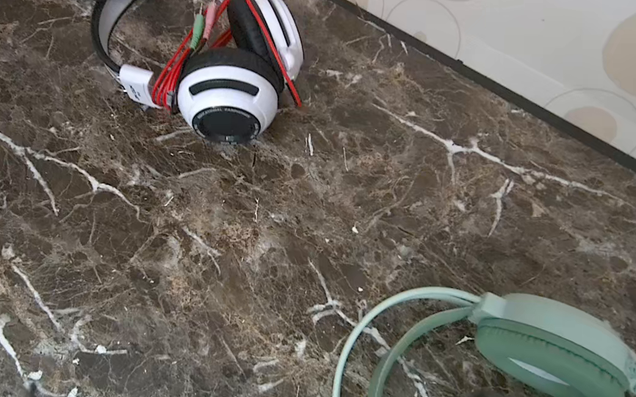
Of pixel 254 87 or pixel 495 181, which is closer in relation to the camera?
pixel 254 87

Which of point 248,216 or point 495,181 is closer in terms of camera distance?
point 248,216

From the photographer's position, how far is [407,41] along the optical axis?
0.539 meters

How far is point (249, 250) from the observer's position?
16.14 inches

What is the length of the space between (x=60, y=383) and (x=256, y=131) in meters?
0.277

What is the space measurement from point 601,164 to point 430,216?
206mm

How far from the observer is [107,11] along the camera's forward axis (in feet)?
1.304

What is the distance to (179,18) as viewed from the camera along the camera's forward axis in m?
0.511

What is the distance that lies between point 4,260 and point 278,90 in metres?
0.315

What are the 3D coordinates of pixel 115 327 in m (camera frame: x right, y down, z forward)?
(-0.190, 0.112, 0.367)

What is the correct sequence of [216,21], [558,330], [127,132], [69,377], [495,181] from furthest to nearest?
[495,181] > [127,132] > [216,21] > [69,377] > [558,330]

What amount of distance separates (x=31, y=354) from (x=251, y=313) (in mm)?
202

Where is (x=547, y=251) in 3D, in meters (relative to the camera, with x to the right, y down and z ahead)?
(0.226, 0.048, 0.447)

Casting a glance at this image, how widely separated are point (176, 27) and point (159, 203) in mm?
231

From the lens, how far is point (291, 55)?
0.402m

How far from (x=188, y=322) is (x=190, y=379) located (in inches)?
1.81

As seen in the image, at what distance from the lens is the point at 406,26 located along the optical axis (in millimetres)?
562

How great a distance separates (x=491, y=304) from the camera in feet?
1.163

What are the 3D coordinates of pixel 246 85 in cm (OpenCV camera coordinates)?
(-6.7, -9.8, 36.9)

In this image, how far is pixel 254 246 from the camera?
412 mm

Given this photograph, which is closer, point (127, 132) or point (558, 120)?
point (127, 132)

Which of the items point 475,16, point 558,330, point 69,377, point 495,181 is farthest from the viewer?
point 475,16

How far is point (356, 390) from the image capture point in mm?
377
